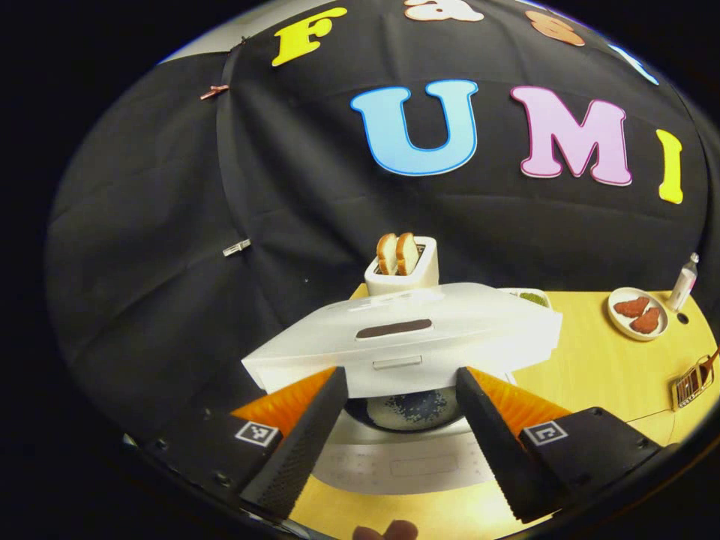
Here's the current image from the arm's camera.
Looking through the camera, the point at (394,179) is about 57.5 centimetres away.
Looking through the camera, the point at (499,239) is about 54.5 centimetres away.
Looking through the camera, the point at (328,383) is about 13.0 centimetres away.
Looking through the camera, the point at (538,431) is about 5.2 centimetres away.
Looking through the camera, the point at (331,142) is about 57.4 centimetres away.
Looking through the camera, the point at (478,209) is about 53.0 centimetres away.
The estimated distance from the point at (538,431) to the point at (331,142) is 72.0 centimetres.
